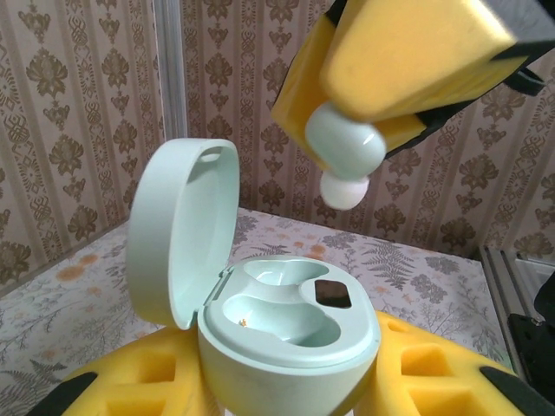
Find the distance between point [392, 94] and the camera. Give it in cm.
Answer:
7.6
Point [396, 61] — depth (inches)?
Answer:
2.9
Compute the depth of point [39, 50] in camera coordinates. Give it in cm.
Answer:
51.3
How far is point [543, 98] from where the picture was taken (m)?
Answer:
0.565
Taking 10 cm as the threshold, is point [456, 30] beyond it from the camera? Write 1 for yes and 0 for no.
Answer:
0
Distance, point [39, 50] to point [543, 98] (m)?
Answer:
0.818
